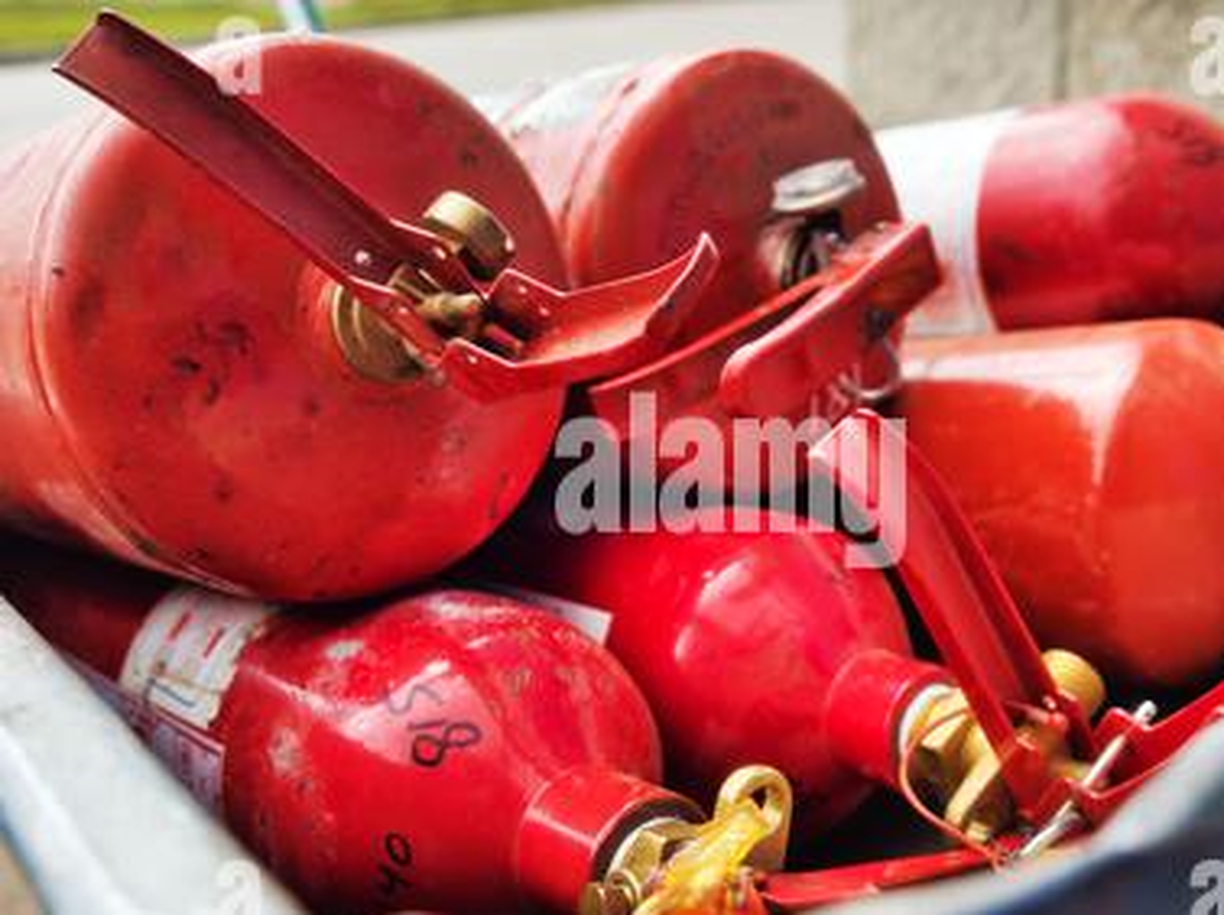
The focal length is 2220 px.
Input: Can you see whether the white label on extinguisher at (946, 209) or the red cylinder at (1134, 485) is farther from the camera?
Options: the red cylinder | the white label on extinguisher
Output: the white label on extinguisher
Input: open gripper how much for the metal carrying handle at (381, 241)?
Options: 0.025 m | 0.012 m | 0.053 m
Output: 0.025 m
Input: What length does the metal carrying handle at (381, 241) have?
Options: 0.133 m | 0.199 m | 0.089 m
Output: 0.199 m
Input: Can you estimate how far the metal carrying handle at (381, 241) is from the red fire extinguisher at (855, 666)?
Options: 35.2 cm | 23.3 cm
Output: 23.3 cm
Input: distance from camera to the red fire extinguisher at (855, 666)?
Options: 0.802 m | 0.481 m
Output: 0.802 m
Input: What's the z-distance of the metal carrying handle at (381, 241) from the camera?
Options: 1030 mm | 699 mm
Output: 699 mm
